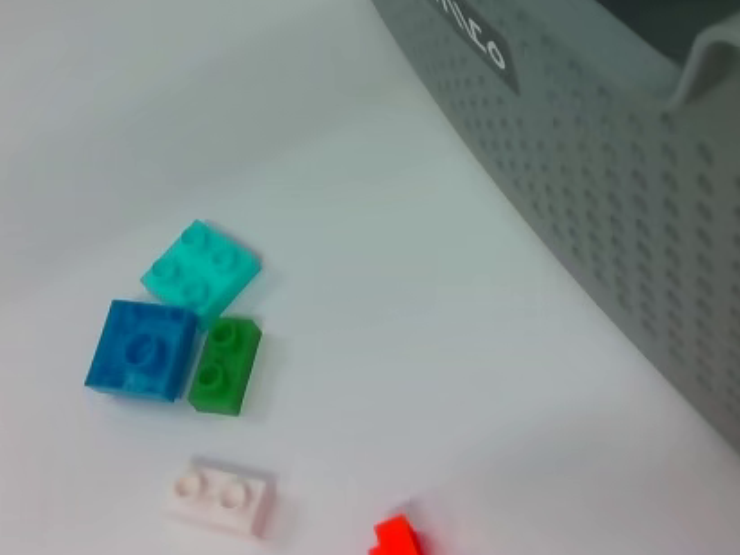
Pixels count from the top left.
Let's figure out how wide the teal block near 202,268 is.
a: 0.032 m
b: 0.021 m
a: 0.032 m
